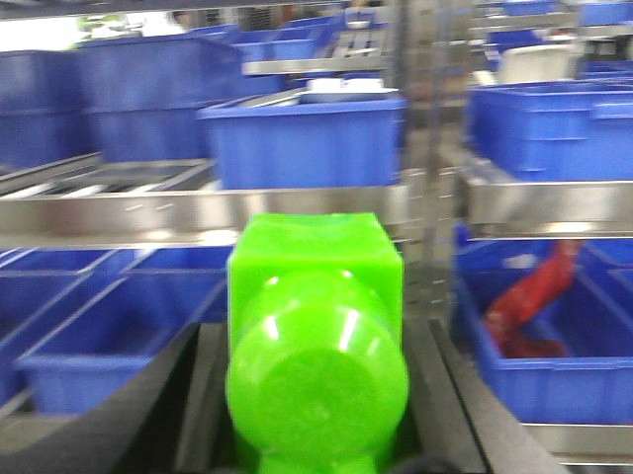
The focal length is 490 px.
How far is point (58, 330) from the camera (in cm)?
132.7
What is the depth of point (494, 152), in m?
0.980
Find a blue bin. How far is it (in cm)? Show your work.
Pixel: (315, 145)
Edges: (301, 105), (306, 187)
Apparent size = √((306 − 301)² + (187 − 105)²) = 82 px
Actual size ≈ 15.3 cm
Distance = focal length × actual size / apparent size = 490 × 15.3 / 82 = 91.4 cm
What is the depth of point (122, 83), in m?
1.395
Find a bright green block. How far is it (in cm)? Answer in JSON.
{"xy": [317, 387], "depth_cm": 8.8}
